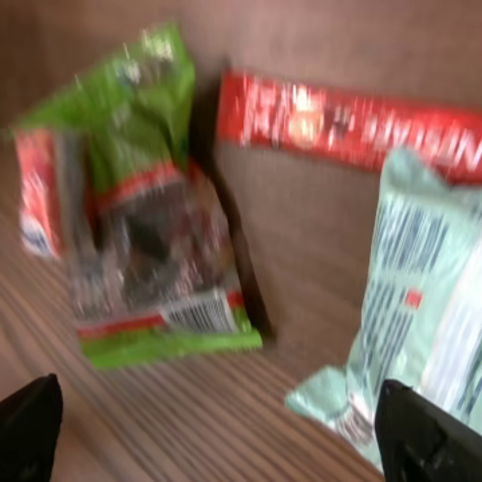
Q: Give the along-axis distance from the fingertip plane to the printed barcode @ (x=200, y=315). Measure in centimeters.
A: 11.1cm
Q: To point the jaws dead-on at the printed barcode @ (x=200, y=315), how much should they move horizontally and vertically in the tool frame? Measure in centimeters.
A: left 1.0cm, then down 5.4cm
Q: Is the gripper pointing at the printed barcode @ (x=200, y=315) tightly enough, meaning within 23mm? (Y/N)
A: N
